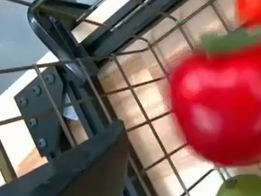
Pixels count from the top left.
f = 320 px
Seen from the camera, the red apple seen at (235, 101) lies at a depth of 14 centimetres.
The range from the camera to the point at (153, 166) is 25 centimetres.
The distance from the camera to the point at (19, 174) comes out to 34 centimetres.
